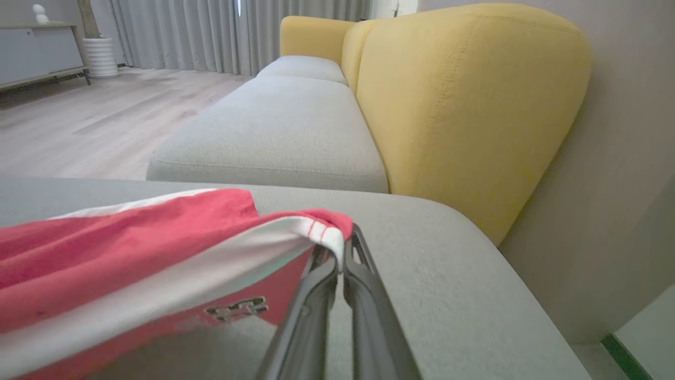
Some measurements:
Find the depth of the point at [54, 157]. roughly 118.4 centimetres
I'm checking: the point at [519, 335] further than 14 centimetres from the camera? yes
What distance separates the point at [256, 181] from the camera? roughly 57.7 centimetres
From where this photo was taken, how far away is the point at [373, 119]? roughly 91.3 centimetres
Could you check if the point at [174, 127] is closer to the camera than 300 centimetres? yes
